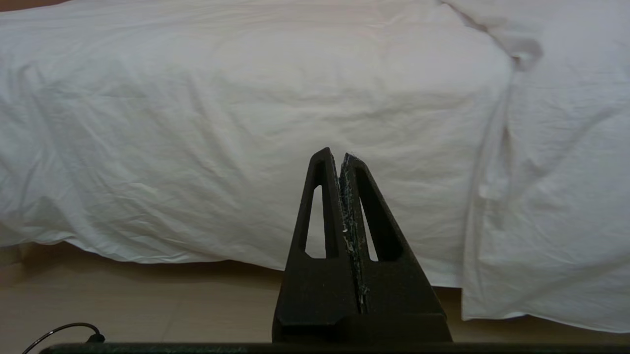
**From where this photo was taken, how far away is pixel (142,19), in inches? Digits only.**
30.2

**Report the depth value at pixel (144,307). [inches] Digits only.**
31.7

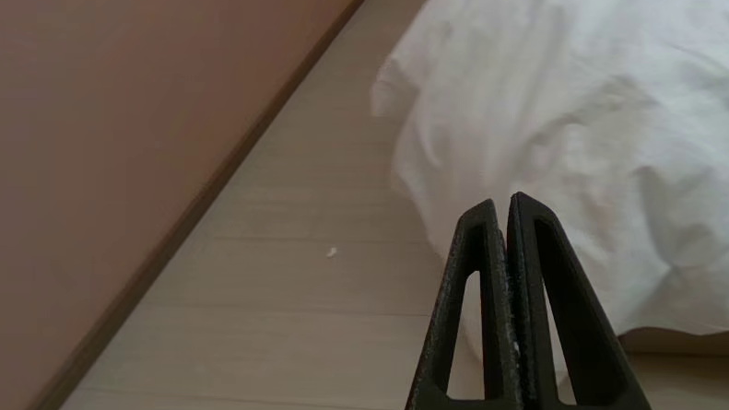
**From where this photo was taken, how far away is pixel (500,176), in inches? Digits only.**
25.2

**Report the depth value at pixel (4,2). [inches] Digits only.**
36.4

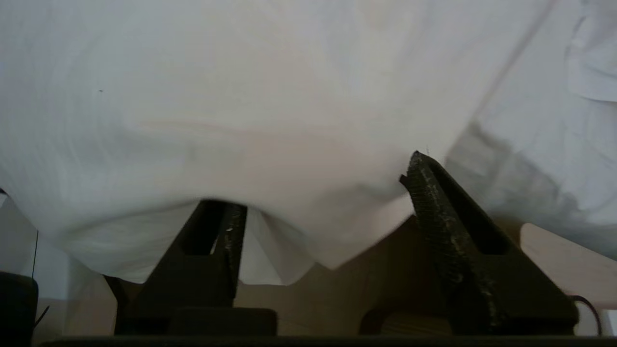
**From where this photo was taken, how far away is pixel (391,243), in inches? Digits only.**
36.4

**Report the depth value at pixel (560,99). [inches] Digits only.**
13.8

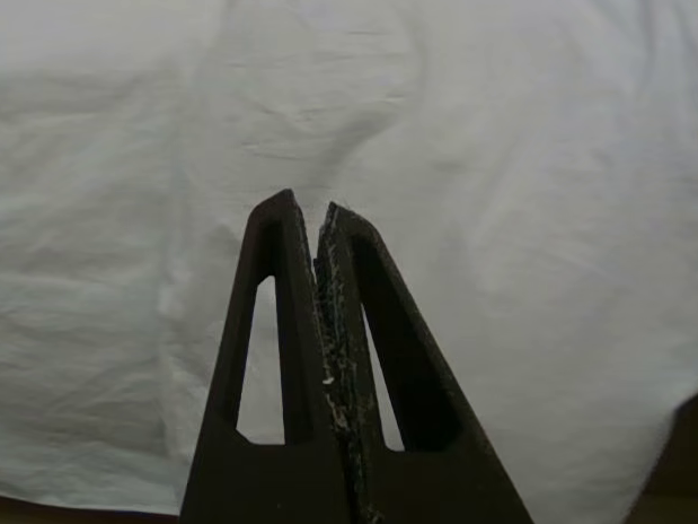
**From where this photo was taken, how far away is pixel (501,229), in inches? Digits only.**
16.5

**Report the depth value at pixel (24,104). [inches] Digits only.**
19.4

